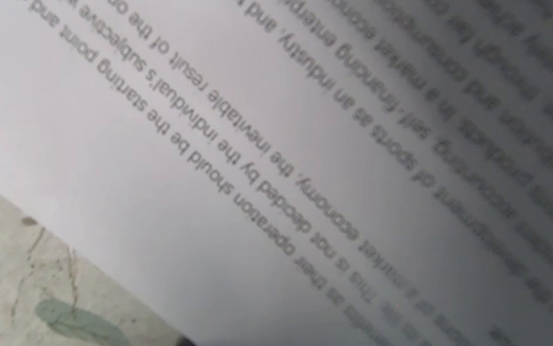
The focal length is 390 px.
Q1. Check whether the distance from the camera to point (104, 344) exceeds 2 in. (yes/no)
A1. yes

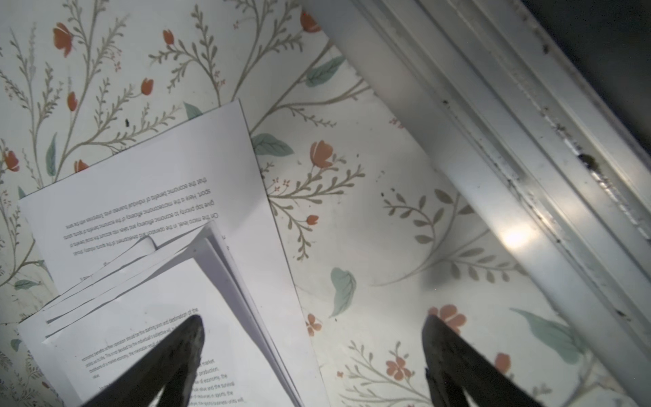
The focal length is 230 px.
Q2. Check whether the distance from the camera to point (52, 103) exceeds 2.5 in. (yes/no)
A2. yes

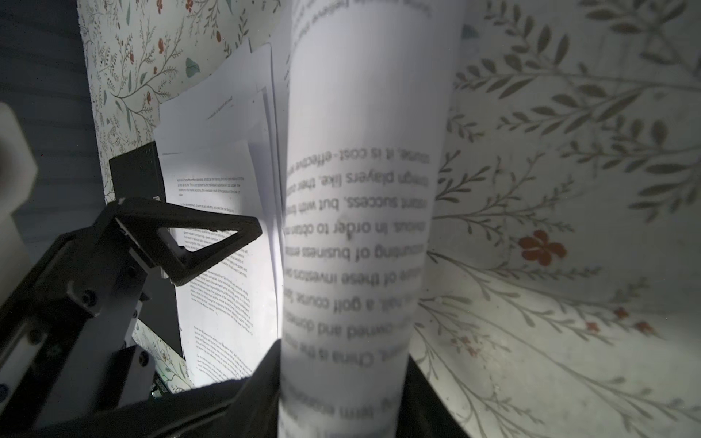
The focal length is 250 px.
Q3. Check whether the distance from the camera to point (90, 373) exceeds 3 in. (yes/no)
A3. yes

